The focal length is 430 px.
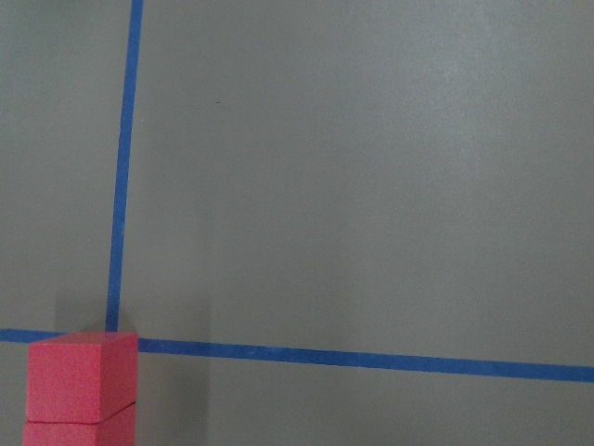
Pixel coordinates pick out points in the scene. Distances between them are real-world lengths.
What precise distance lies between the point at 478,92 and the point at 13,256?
38.0cm

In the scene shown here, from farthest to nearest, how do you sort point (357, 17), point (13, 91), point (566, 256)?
point (13, 91), point (357, 17), point (566, 256)

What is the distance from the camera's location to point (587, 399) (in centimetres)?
27.7

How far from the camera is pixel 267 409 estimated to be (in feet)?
0.994

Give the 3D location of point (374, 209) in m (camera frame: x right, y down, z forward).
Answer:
(0.056, -0.009, 0.309)

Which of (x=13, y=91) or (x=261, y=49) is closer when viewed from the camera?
(x=261, y=49)

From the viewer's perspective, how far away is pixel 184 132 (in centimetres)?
33.5

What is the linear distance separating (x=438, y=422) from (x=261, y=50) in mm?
299

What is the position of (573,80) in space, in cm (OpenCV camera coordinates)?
(19.5, -9.9, 30.0)

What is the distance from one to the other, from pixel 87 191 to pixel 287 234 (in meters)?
0.165

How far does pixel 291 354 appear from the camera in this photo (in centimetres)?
30.5

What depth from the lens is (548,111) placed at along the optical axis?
300mm

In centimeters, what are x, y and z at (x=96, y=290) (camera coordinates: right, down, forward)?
(-15.5, 5.3, 33.0)

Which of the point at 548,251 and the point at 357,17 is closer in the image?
the point at 548,251

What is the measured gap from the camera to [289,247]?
31.4 cm

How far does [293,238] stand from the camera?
31.5cm

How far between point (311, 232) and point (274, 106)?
101 mm

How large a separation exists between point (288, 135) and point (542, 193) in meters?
0.184

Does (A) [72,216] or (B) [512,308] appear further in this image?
(A) [72,216]

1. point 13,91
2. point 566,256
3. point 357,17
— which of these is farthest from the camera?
point 13,91

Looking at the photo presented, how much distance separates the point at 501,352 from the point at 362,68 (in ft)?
0.736

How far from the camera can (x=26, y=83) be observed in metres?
0.359

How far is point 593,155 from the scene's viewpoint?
0.962ft
